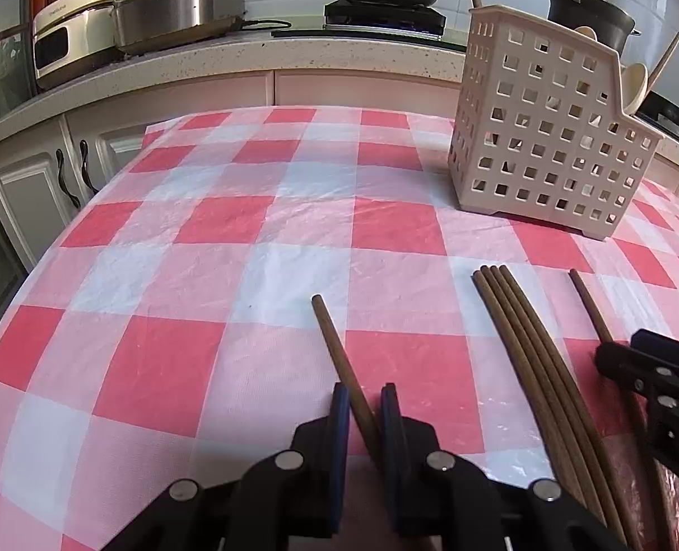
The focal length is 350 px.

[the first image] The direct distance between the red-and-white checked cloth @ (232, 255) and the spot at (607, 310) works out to 23.1 centimetres.
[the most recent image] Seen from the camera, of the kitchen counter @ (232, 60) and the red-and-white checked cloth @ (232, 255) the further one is the kitchen counter.
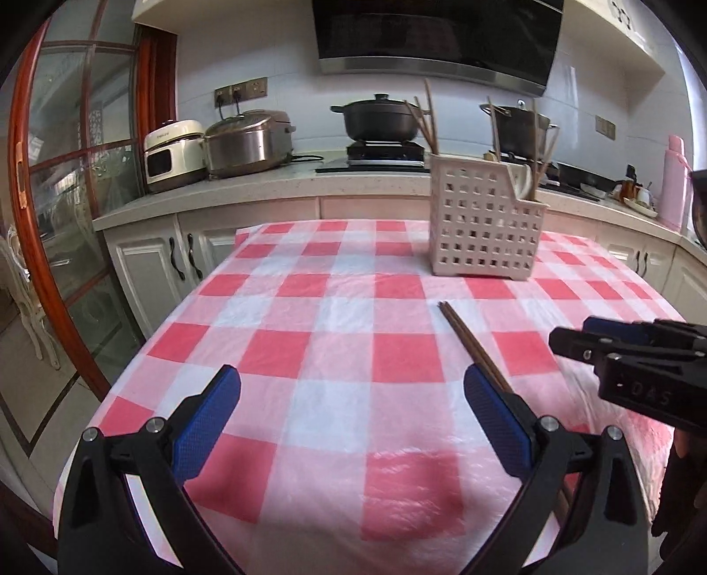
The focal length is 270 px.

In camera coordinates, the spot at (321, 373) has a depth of 20.6 centimetres.
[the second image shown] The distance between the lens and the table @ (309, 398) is 18.5 centimetres.
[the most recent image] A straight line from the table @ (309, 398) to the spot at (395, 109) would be 71.7 centimetres long.
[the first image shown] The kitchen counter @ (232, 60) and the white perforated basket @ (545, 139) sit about 37.1 centimetres from each other.
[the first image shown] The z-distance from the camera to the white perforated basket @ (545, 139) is 18.5 centimetres.
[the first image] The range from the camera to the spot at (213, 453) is 11.1 centimetres.
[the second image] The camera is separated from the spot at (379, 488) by 12.5 centimetres.
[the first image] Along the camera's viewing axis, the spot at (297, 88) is 40.7 centimetres out.
